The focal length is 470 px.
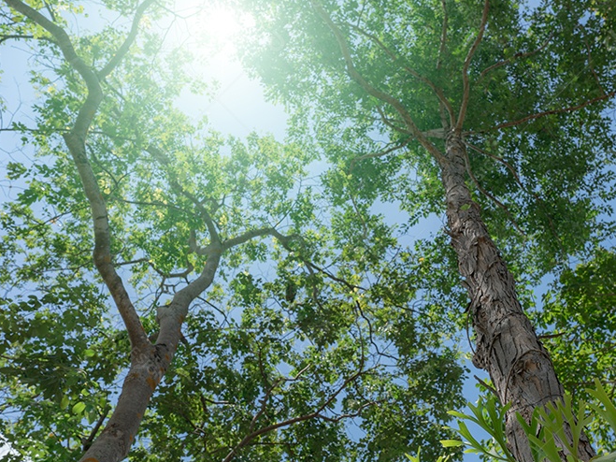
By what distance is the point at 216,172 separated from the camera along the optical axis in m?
9.24

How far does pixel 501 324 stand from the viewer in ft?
6.93

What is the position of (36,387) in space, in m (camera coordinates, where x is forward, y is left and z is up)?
(4.07, 2.10, -1.26)

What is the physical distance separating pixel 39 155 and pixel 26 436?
13.8 feet

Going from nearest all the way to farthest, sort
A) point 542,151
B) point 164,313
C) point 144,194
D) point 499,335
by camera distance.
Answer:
point 499,335 < point 164,313 < point 542,151 < point 144,194

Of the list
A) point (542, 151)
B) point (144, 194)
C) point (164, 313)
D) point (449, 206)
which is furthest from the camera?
point (144, 194)

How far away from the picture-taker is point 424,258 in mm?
7781

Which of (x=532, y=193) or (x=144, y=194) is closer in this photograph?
(x=532, y=193)

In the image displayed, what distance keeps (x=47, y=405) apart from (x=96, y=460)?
58 cm

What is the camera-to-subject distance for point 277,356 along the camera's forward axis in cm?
787

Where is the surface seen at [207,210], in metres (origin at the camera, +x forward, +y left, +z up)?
(9.12, 1.75, 0.34)

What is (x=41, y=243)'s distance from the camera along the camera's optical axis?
8.30 metres

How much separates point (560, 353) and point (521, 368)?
5.23 metres

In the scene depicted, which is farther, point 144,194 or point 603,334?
point 144,194

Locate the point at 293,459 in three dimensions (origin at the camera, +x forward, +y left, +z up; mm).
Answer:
(7299, 201, -3581)

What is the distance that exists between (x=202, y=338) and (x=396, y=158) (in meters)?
4.60

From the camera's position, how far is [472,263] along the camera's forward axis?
2.77 metres

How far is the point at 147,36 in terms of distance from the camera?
822cm

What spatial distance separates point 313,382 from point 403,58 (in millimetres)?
5341

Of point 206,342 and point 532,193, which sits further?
point 206,342

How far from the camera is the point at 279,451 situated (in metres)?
7.52

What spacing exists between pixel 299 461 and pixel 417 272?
139 inches

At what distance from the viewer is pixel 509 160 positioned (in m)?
7.78
